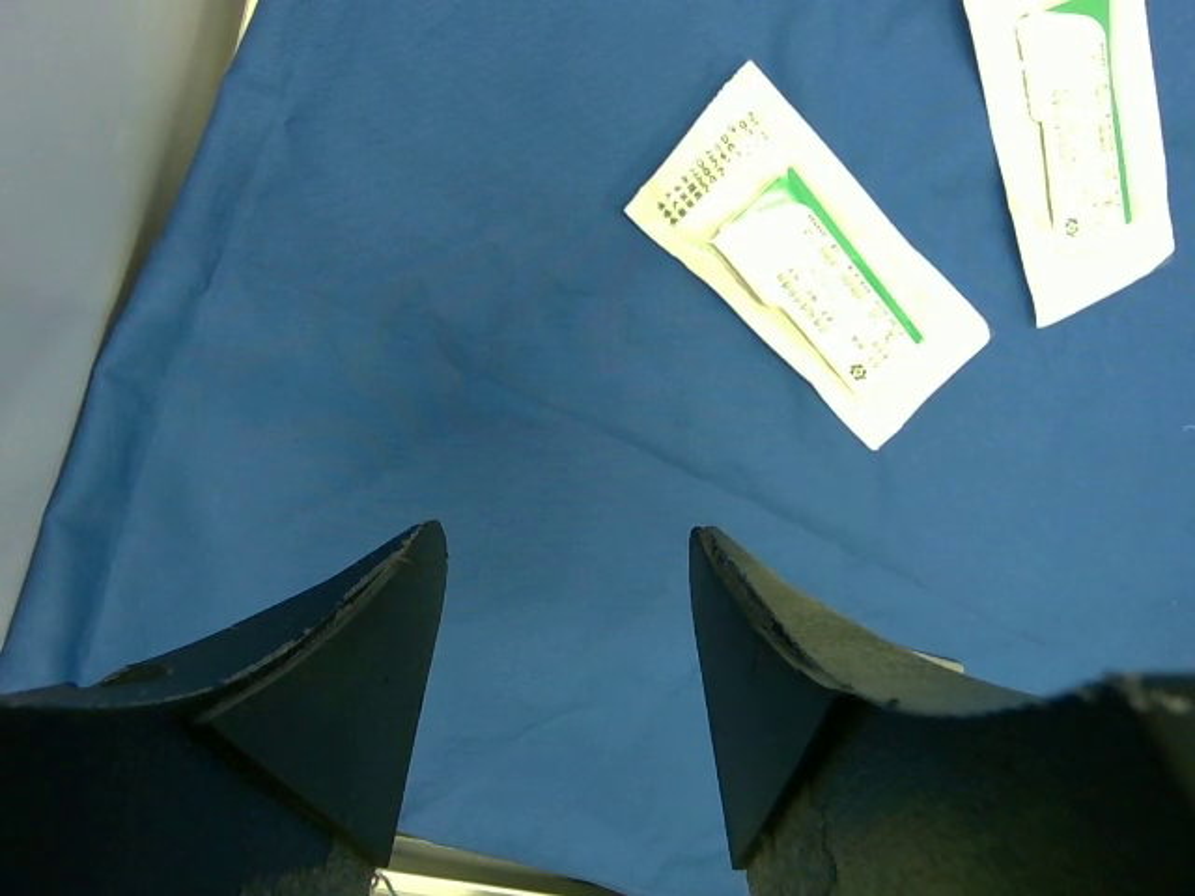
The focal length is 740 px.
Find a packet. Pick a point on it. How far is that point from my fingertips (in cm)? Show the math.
Where the fingertips would meet: at (569, 541), depth ≈ 14.9 cm
Packet: at (753, 200), depth ≈ 24.1 cm
Forward = object depth - fingertip depth = 24.1 - 14.9 = 9.2 cm
Right of the fingertips ≈ 5.7 cm
Down from the fingertips ≈ -10.1 cm
Total distance = sqrt(forward^2 + right^2 + down^2) = sqrt(9.2^2 + 5.7^2 + (-10.1)^2) = 14.8 cm
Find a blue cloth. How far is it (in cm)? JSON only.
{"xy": [404, 316], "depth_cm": 23.9}
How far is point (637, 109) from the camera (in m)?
0.231
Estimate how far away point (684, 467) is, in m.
0.269
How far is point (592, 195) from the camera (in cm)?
23.7
